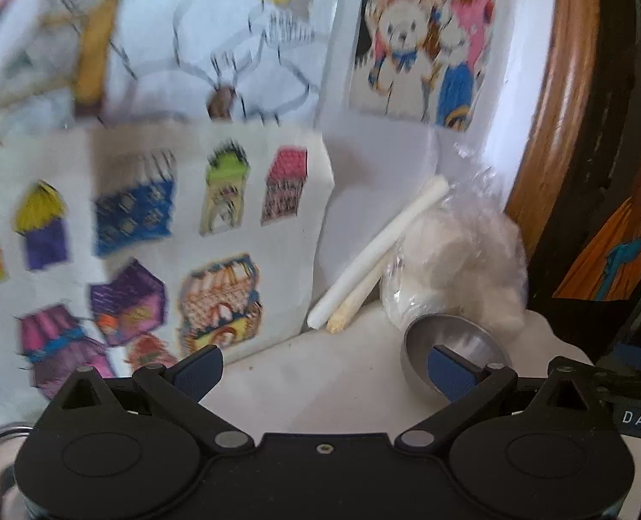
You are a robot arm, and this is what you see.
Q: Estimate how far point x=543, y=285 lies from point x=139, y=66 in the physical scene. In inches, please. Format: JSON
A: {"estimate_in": 33.8}
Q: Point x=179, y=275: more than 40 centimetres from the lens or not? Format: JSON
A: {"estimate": false}
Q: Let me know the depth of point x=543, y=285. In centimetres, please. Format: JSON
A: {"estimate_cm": 65.1}
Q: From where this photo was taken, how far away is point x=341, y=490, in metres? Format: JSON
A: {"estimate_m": 0.044}
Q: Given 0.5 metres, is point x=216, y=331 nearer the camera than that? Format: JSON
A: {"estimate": true}
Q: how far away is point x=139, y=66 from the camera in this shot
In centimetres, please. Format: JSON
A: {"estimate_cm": 12.8}
